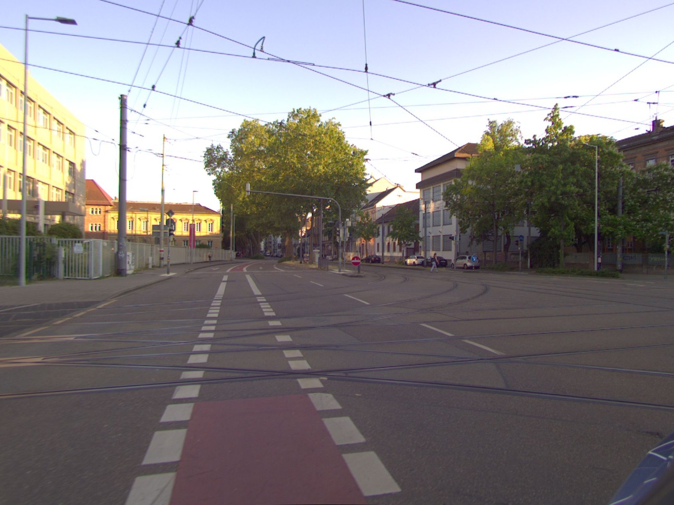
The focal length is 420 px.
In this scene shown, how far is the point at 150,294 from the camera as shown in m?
15.7

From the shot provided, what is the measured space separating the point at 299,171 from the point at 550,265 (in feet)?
87.7

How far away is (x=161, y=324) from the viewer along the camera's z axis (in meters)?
8.88

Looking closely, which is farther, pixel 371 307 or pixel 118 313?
pixel 371 307

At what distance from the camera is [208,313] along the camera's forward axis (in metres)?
10.4

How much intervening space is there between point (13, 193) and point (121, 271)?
35.0 metres

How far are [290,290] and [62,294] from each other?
8.10 meters

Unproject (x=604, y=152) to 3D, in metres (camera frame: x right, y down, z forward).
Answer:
(21.76, -7.80, 34.51)

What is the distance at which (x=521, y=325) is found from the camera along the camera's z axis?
9.07 m

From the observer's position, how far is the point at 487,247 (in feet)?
200

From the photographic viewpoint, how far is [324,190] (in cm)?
3905

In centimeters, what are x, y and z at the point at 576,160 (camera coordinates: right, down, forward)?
(2000, -747, 3542)

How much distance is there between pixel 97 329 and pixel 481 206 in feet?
137

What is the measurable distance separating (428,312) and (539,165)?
36001 millimetres

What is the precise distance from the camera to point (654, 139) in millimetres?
51412

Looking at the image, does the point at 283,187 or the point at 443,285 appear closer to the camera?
the point at 443,285

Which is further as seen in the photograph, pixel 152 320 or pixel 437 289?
pixel 437 289

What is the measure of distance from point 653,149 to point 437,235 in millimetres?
28340

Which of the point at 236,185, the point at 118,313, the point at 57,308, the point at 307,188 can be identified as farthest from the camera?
the point at 236,185

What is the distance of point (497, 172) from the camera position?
42.2 metres

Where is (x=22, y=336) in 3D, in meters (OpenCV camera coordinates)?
(-5.67, 1.47, 7.43)

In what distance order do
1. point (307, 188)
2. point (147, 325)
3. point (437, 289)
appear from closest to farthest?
point (147, 325), point (437, 289), point (307, 188)

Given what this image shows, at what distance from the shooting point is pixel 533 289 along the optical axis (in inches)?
752
